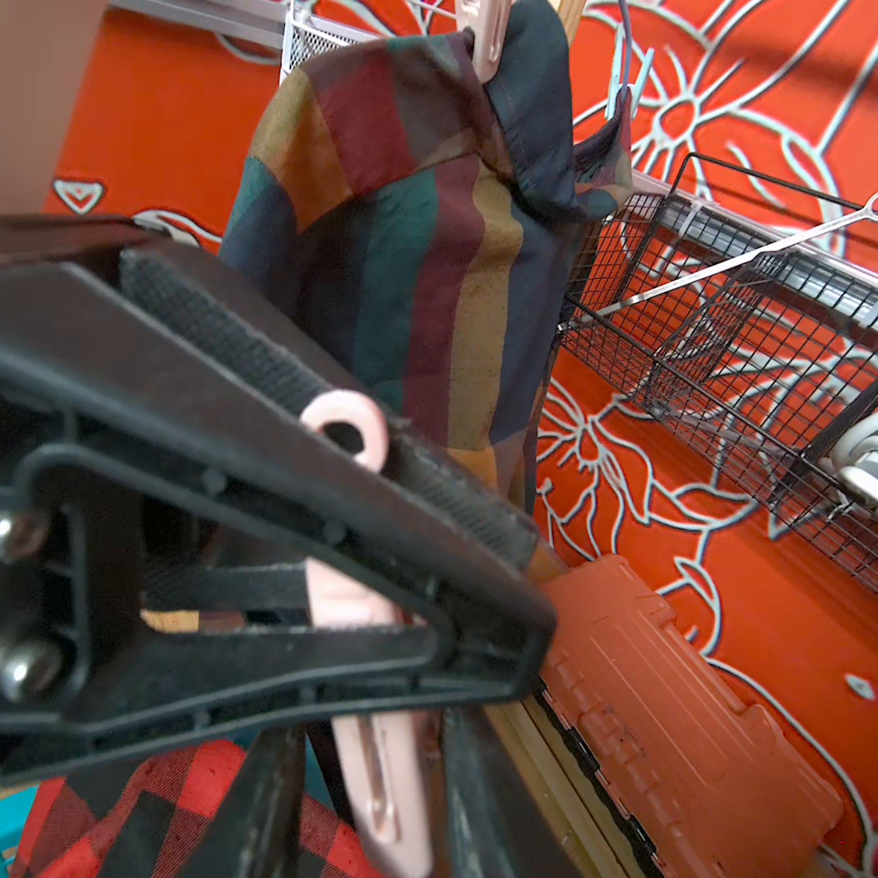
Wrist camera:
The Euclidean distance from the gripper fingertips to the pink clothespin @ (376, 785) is 16 millimetres.
